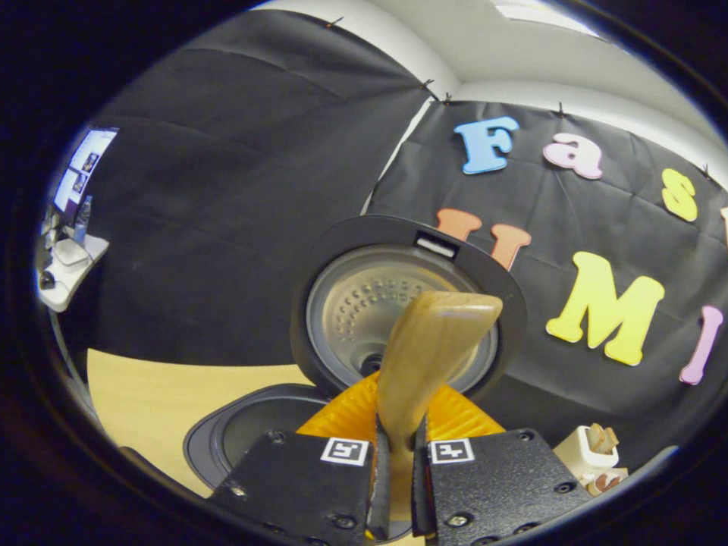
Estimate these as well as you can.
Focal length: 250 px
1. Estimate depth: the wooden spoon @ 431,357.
~2.9 inches
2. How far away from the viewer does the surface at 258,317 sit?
~39.1 inches
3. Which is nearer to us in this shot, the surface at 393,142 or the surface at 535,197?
the surface at 535,197
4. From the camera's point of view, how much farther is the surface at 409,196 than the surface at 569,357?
~13.3 inches
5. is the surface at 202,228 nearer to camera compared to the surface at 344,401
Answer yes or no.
no
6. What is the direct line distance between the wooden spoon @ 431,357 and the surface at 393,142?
~40.0 inches
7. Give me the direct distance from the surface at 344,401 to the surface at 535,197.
~32.6 inches
